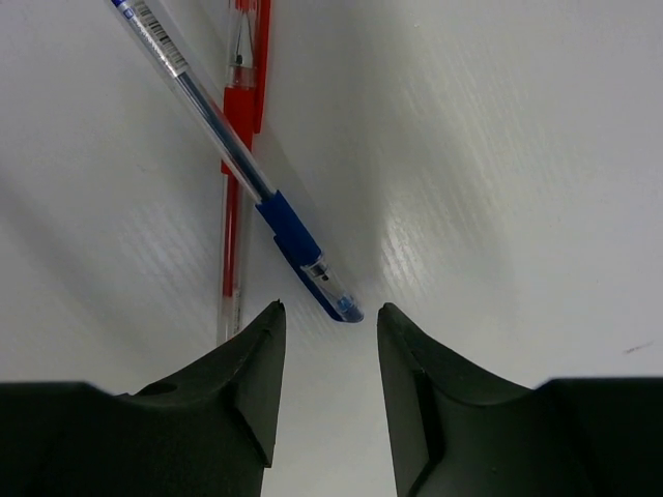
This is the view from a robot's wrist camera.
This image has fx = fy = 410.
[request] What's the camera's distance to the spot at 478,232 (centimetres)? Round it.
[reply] That's 17 cm.
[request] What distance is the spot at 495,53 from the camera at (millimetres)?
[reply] Somewhere near 143 mm.
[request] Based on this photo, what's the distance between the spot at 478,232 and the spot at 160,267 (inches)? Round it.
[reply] My estimate is 5 in.
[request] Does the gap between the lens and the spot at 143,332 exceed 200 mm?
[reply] No
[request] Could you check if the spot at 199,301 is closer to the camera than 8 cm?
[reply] No
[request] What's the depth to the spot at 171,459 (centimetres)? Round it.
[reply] The camera is 5 cm from the spot at 171,459.
